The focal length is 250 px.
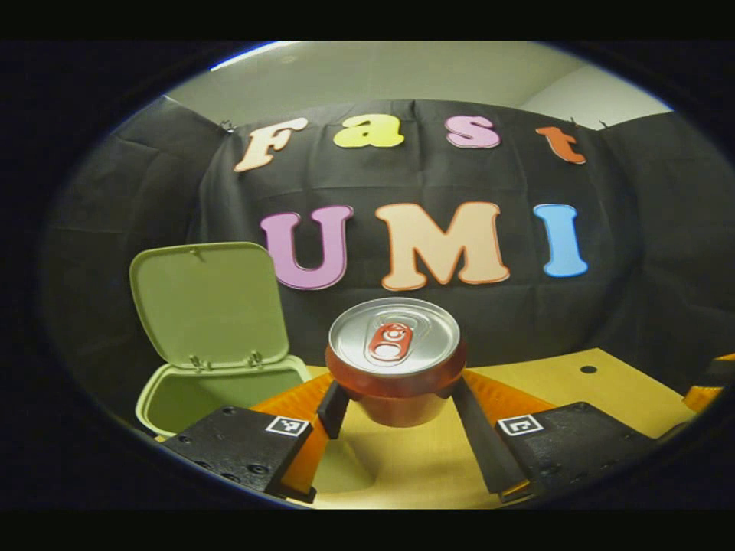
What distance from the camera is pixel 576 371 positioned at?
0.481 metres

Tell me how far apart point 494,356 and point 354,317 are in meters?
0.706

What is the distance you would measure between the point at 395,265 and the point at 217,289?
472 millimetres

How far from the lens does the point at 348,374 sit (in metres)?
0.104

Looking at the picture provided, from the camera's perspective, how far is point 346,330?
12.1 cm

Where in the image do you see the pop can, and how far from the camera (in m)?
[395, 360], 0.100 m

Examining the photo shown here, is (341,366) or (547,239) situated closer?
(341,366)

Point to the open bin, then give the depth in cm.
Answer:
(220, 383), 26.7 cm

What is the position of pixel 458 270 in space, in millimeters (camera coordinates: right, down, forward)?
(247, -16, 620)

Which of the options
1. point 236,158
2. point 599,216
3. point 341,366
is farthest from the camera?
point 236,158

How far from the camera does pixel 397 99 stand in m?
0.711

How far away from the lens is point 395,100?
0.712 metres

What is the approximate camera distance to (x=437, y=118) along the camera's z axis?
2.190ft

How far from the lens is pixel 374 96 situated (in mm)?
766

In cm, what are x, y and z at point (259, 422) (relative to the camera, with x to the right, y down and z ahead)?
(-4.5, 6.4, 7.1)

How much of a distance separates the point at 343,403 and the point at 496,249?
2.067ft

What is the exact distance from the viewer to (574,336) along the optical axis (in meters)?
0.565

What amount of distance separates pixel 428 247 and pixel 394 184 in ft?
0.778
